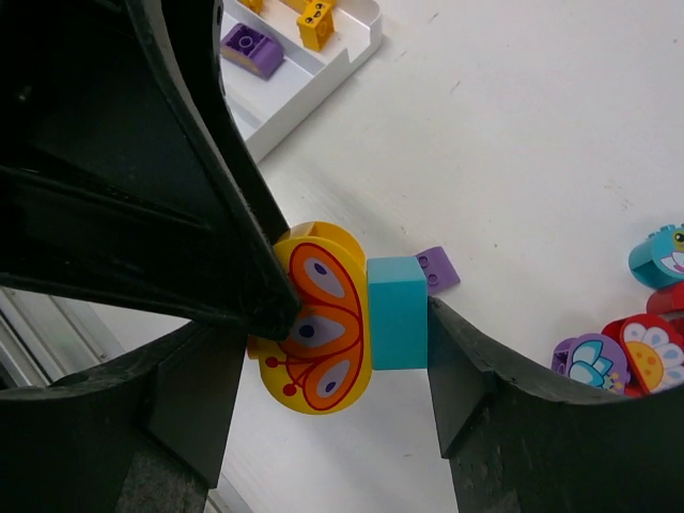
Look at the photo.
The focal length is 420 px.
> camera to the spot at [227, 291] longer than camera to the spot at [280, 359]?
no
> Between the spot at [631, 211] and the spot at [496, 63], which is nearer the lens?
the spot at [631, 211]
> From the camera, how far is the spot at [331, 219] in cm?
about 36.9 cm
